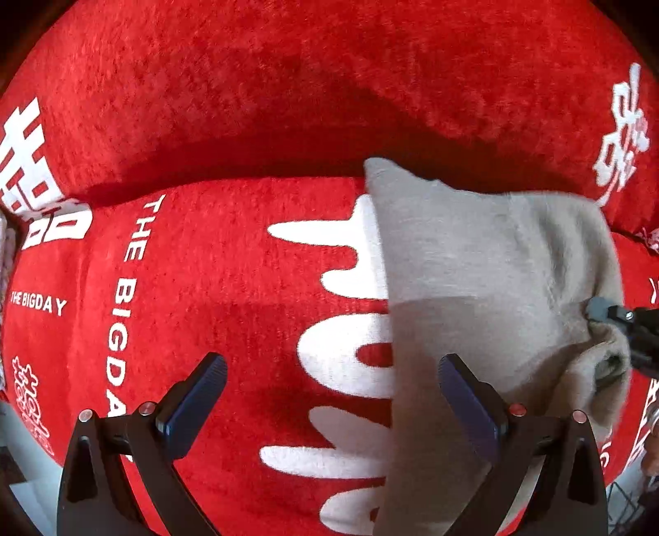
Could you estimate how far the small grey fleece garment seen at (x=473, y=267) is from the camera? A rough figure will do.
0.17 m
So how far away from us is the red backrest seen at (x=288, y=82) in this picture? A rough figure will do.
0.12 m
Report the point-to-point distance between the red backrest seen at (x=288, y=82) and the red sofa cover seen at (x=206, y=289). A rough figure will do.
0.17 m
